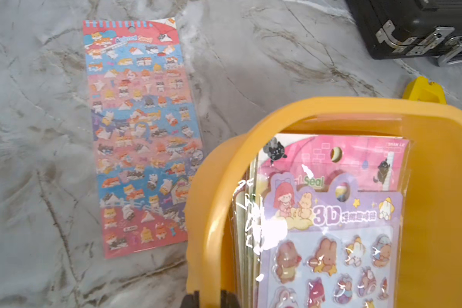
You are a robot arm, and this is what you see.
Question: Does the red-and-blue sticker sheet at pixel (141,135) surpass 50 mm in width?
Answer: yes

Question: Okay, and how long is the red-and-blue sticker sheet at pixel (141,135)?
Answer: 212 mm

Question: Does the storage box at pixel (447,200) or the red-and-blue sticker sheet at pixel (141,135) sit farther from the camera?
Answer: the red-and-blue sticker sheet

